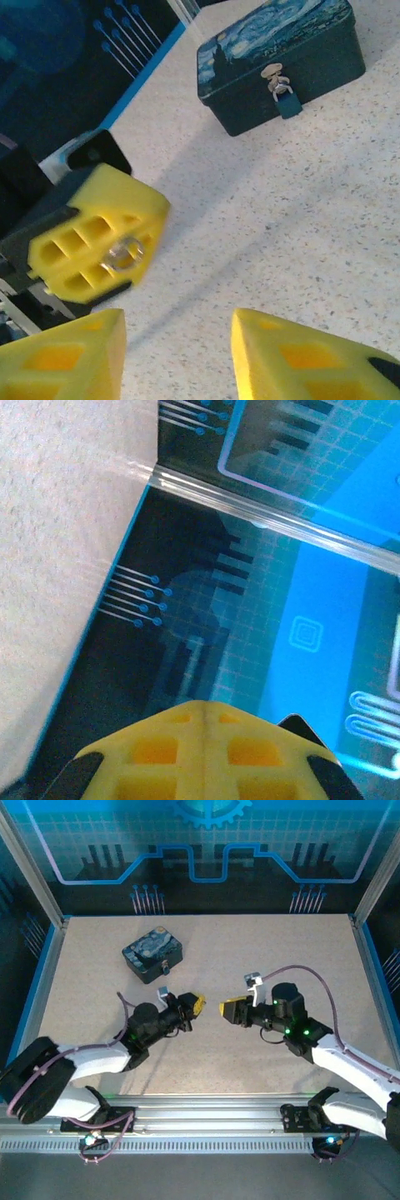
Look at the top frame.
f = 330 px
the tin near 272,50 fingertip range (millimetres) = 339
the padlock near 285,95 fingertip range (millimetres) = 341
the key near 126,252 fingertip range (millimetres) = 57
